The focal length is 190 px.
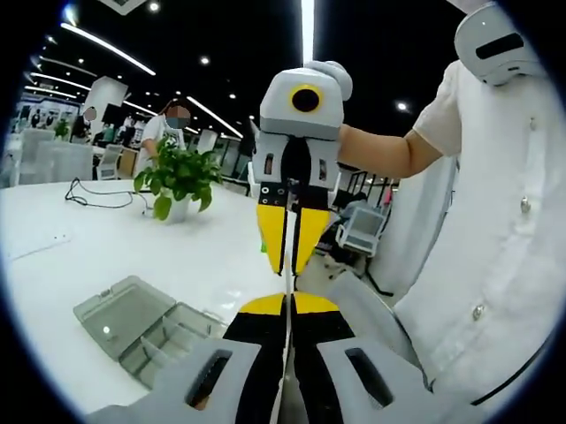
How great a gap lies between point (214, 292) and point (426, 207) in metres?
2.095

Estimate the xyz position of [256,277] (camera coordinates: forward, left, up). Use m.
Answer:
(0.481, 0.081, -0.183)

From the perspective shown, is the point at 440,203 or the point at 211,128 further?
the point at 211,128

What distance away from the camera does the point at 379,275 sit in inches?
85.15

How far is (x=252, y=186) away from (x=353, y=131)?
21.5 cm

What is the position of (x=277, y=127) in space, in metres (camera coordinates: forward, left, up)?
(0.163, 0.009, 0.079)

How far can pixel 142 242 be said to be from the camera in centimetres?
40.4

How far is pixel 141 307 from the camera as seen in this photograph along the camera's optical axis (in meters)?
0.195

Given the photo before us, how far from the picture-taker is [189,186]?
59.1cm

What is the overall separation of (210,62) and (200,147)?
269.6 cm

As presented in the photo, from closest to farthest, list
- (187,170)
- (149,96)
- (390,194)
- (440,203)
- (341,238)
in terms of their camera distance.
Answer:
(187,170) < (440,203) < (341,238) < (390,194) < (149,96)

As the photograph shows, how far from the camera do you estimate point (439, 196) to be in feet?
4.559

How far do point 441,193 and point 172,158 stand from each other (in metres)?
2.098

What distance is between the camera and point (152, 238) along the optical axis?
45.1 centimetres

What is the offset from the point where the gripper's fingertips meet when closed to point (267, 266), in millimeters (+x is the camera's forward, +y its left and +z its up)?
(454, 64, -117)

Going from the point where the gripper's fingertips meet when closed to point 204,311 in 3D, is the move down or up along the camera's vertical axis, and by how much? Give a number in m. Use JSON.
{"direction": "down", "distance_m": 0.101}

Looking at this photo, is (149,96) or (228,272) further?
(149,96)

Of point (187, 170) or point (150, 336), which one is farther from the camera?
point (187, 170)

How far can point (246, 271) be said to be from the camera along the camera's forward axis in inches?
19.54

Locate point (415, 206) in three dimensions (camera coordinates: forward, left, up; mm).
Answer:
(1857, -1547, 55)

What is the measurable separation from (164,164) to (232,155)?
185.58 inches

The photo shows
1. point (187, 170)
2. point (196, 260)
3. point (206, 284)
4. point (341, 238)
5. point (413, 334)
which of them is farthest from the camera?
point (341, 238)

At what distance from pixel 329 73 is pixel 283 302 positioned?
19.3cm

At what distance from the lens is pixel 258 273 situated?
1.673 ft

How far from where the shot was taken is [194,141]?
483.1 cm

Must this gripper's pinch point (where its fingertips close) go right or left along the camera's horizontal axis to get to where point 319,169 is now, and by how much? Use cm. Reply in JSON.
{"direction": "right", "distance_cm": 2.5}

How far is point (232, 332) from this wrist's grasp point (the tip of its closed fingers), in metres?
0.059
